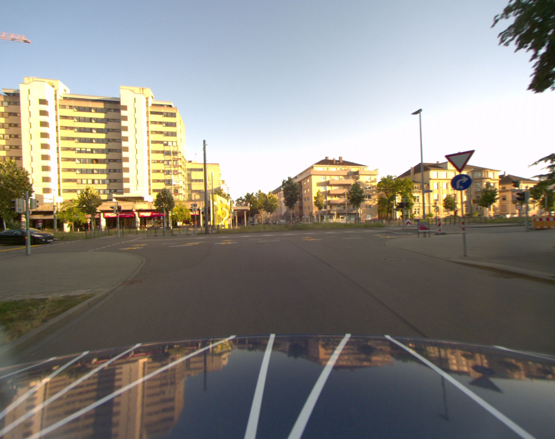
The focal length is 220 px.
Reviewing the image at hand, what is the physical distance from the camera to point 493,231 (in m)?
20.3

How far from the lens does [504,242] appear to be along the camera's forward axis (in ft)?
37.5

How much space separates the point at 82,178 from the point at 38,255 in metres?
61.2

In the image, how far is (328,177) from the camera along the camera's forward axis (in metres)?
64.1

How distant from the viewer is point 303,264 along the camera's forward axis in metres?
7.96

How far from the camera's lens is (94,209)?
3239 centimetres

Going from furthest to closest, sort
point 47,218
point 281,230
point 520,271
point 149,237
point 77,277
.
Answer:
1. point 47,218
2. point 281,230
3. point 149,237
4. point 77,277
5. point 520,271

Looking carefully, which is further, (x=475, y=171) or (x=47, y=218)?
(x=475, y=171)

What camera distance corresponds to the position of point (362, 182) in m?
64.8

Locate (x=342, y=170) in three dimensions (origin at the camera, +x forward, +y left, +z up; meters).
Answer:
(66.80, -19.37, 14.40)

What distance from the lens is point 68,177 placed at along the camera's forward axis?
57952mm

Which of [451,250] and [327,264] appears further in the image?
[451,250]

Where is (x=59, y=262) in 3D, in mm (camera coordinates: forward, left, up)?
(9828, 9811, -1918)

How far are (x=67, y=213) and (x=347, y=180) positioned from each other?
64603mm

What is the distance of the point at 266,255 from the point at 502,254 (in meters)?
9.13

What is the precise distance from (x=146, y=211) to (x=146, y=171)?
15.7 m

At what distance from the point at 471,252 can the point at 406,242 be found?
4344 millimetres

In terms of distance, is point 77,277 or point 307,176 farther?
point 307,176

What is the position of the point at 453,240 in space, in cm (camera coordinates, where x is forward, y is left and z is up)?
(1329, -1031, -125)

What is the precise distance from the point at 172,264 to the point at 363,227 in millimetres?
23248

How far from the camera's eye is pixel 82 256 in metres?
11.6

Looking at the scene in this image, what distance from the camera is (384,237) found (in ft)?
56.6

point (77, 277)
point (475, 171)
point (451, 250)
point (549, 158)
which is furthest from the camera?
point (475, 171)
